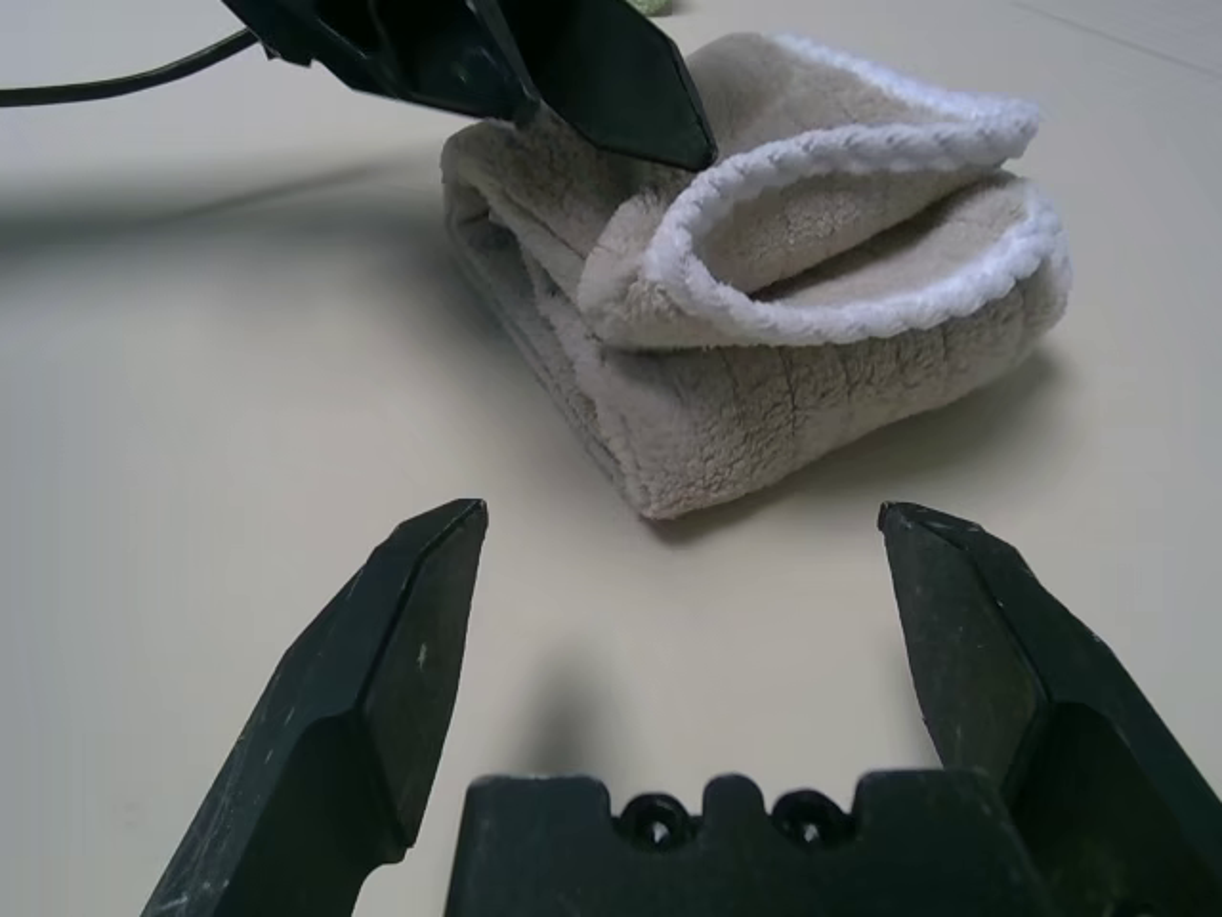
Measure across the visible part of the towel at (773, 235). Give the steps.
Actual span ≈ 13.7 cm
Edge pixels: (520, 348), (1038, 118)
Span in the image = √((1038 − 520)² + (348 − 118)²) = 567 px
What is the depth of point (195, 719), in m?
0.134
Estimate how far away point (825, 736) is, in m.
0.133
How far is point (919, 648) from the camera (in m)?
0.106
